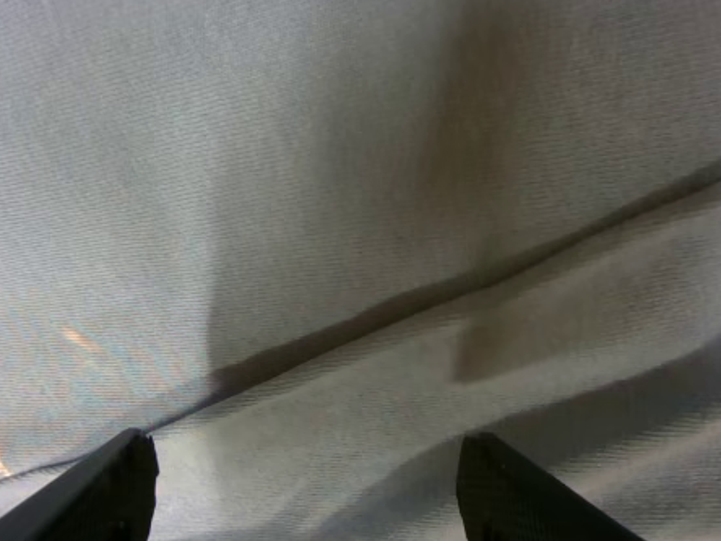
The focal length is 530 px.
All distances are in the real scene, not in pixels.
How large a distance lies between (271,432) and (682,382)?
0.089 metres

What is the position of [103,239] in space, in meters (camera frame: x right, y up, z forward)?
(-0.058, 0.007, 0.112)

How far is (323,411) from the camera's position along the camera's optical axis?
125 millimetres

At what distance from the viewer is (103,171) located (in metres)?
0.105

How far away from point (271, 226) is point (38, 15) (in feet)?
0.198

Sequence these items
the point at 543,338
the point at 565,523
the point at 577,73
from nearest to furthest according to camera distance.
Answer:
the point at 565,523
the point at 577,73
the point at 543,338

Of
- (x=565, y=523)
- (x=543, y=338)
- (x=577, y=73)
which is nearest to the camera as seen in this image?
(x=565, y=523)

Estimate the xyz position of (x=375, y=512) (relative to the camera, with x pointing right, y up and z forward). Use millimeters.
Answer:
(4, -62, 136)

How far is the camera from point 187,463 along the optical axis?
13.8 cm

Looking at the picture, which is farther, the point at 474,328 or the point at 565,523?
the point at 474,328

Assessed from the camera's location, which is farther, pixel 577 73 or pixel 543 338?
pixel 543 338

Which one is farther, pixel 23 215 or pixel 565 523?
pixel 23 215

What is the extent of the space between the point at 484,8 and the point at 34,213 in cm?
10.1

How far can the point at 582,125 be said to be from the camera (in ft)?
0.305

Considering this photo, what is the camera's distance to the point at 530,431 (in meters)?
0.119

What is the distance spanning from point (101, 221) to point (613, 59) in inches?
4.03

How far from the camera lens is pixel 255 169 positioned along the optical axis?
10.2 centimetres

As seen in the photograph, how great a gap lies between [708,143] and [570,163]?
2.1 cm

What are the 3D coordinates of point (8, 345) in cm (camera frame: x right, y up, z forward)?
(-9.2, -2.0, 12.9)

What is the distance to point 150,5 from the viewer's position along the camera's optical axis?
0.299 ft

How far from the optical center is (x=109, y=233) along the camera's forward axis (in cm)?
11.2

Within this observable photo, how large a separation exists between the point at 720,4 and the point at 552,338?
6.1 cm

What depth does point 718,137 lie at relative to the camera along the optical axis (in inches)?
3.60
